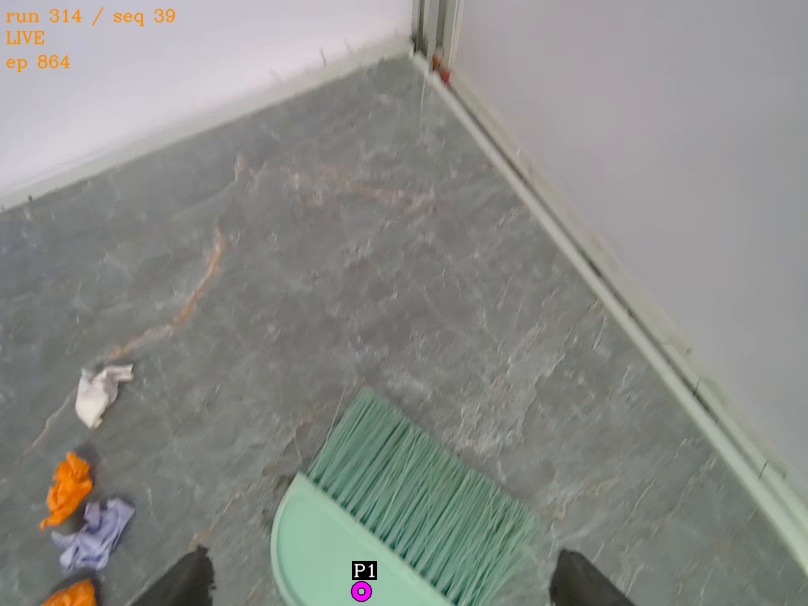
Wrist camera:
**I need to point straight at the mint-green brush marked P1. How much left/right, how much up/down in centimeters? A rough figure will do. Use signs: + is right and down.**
-1, 12

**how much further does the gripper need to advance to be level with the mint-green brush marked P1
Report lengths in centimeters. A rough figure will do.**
8

